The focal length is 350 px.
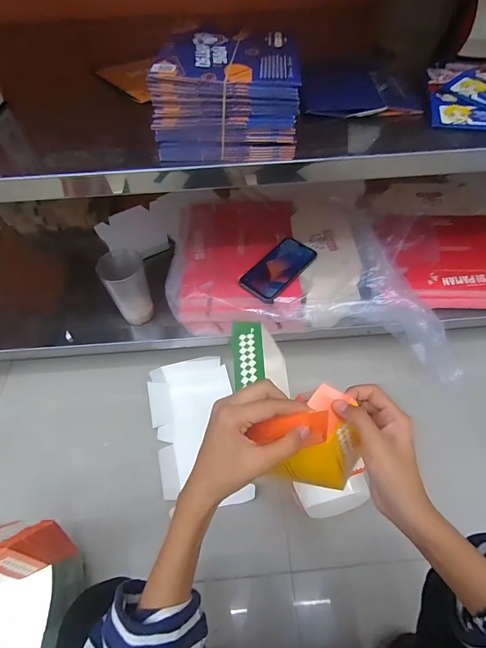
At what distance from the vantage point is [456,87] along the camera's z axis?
0.478 m

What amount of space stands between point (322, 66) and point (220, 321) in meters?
0.564

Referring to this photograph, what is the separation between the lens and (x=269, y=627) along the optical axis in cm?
56.2

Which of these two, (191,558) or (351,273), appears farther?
(351,273)

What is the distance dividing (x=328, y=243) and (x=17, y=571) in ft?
2.414

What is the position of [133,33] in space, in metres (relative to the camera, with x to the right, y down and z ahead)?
(-0.214, -0.569, 0.688)

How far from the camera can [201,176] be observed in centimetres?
112.5

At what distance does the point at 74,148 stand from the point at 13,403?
59.5 cm

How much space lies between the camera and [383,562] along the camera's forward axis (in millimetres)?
583

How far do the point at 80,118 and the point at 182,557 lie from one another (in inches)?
30.53

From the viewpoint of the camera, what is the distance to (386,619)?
0.547 meters

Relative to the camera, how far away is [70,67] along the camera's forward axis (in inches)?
25.62

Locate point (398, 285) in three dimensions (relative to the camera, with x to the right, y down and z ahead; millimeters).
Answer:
(314, -77, 708)

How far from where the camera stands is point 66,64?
0.643 meters

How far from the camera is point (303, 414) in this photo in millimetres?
299

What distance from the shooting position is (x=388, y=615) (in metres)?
0.548

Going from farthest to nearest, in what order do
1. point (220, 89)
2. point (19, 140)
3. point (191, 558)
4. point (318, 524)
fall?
1. point (318, 524)
2. point (19, 140)
3. point (220, 89)
4. point (191, 558)

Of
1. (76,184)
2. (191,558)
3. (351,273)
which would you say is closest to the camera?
(191,558)

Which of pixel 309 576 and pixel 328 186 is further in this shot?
pixel 328 186

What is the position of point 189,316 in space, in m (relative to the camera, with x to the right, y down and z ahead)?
(-0.102, -0.014, 0.671)

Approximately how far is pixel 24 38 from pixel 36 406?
755 mm

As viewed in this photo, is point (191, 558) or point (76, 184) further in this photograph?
point (76, 184)

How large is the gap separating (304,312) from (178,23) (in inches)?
24.97
